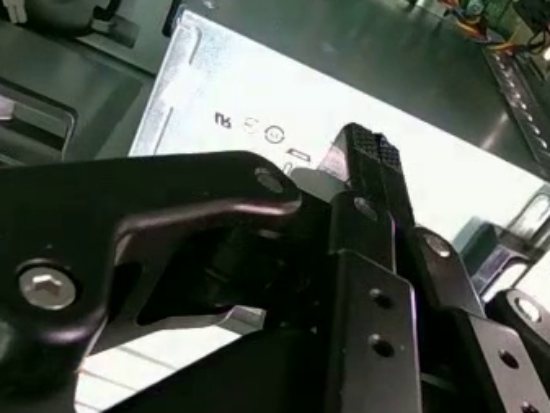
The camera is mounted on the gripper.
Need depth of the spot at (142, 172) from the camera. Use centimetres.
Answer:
10.1 centimeters.
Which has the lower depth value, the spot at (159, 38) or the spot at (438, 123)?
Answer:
The spot at (438, 123).
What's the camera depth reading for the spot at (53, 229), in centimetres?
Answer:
8.1 centimeters.
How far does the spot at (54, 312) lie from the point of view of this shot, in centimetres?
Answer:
7.0 centimeters.
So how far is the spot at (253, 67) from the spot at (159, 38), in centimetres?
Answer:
17.1 centimeters.
